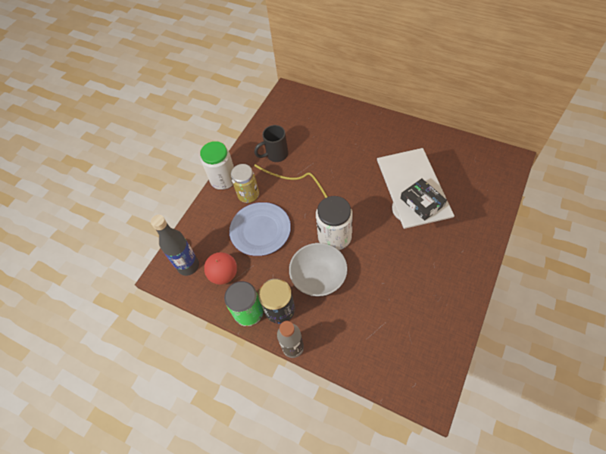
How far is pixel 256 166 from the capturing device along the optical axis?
1.345 meters

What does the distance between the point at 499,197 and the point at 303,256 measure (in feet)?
1.832

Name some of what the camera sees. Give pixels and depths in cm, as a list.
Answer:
- jar (334,222): 107.6 cm
- plate (260,228): 123.7 cm
- bowl (317,269): 116.4 cm

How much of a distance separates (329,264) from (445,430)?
17.90 inches

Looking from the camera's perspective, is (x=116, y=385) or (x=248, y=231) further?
(x=116, y=385)

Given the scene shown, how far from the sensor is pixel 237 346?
1.785m

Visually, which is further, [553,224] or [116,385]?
[553,224]

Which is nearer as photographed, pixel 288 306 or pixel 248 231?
pixel 288 306

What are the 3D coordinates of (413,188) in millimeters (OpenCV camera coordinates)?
(267, -93, 1105)

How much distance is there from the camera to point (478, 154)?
1.312m

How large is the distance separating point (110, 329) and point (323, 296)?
1134 mm

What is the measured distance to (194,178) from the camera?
221.4cm

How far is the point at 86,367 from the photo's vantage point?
178.7 centimetres

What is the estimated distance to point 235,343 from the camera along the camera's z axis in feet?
5.879

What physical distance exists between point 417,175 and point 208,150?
1.814 feet

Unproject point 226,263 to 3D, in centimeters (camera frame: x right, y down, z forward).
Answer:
(-18.6, 9.0, 111.9)

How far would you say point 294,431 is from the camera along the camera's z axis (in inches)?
63.63

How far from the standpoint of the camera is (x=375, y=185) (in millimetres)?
1286
